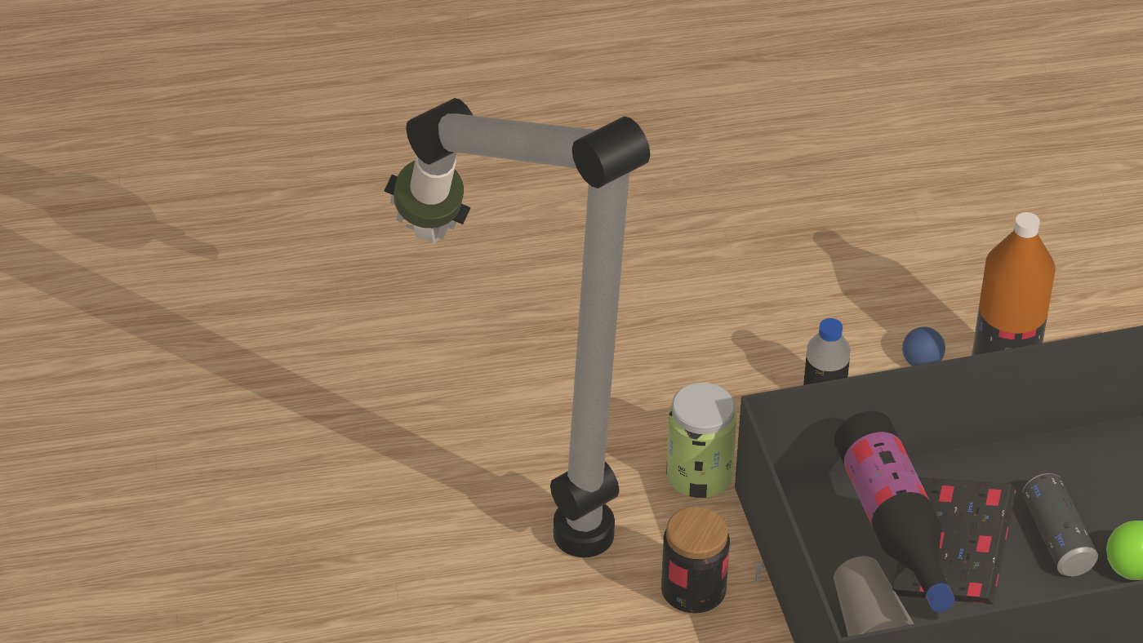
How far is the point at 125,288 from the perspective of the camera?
410.1cm

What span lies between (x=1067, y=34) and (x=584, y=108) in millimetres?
743

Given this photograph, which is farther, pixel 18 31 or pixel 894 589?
pixel 18 31

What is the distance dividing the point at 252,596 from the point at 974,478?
36.72 inches

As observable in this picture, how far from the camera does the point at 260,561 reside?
3760 millimetres

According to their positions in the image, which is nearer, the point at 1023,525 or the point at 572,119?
the point at 1023,525

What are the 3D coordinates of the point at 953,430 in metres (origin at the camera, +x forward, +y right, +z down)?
(3.875, 0.491, 0.140)

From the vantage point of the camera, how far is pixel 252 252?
415.3 cm

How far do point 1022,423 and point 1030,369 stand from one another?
0.102m

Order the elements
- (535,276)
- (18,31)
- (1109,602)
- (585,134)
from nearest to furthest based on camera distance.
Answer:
(585,134)
(1109,602)
(535,276)
(18,31)

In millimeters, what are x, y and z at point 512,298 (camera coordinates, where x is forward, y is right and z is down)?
(4095, -80, -32)

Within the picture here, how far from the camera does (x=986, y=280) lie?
150.28 inches

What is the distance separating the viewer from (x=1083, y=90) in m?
4.412

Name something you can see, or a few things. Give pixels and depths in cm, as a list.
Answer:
- cup (868, 597): 362.6 cm
- jar (701, 440): 375.8 cm

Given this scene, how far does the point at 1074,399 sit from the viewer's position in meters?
3.891

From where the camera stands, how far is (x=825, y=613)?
3500 mm

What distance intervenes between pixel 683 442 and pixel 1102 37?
1.131 metres

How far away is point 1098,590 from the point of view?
11.551 ft
